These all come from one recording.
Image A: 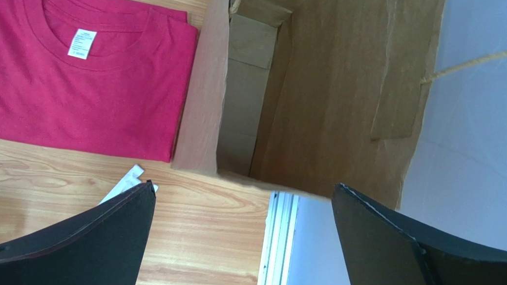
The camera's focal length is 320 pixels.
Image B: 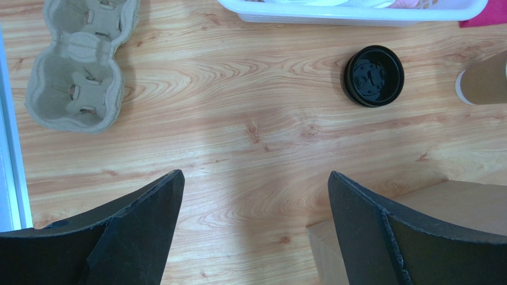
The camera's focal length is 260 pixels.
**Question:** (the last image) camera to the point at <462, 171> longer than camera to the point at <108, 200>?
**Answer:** yes

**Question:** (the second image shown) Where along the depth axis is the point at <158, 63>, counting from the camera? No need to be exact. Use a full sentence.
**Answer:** The distance from the camera to the point at <158, 63> is 0.38 m.

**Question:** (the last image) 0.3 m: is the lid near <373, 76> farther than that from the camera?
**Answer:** yes

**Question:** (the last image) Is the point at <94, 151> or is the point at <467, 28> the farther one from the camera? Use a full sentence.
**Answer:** Measured from the camera, the farther of the point at <94, 151> and the point at <467, 28> is the point at <467, 28>.

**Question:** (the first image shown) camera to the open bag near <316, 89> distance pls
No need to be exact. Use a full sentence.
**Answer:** Looking through the camera, the open bag near <316, 89> is about 0.35 m away.

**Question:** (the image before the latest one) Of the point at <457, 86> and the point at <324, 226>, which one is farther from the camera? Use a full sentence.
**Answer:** In terms of distance to the camera, between the point at <324, 226> and the point at <457, 86> the larger belongs to the point at <324, 226>.

